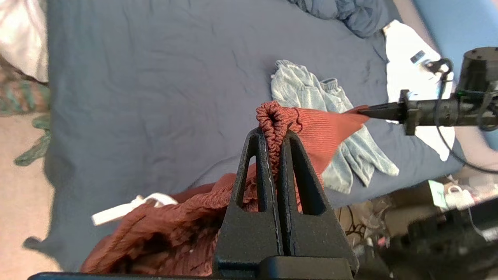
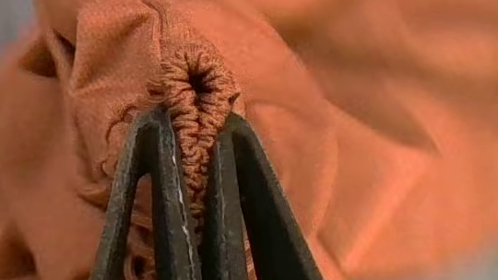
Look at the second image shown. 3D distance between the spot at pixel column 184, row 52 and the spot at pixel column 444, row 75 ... 232 mm
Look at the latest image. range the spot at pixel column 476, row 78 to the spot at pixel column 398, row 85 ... 52 mm
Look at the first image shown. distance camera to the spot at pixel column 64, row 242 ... 528 mm
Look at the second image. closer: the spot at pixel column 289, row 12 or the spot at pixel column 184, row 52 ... The spot at pixel column 184, row 52
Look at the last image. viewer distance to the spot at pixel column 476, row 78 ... 351 mm
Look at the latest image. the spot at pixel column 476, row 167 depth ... 338 mm
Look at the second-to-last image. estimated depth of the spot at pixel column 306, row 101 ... 892 mm
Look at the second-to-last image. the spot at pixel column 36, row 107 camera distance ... 1027 mm
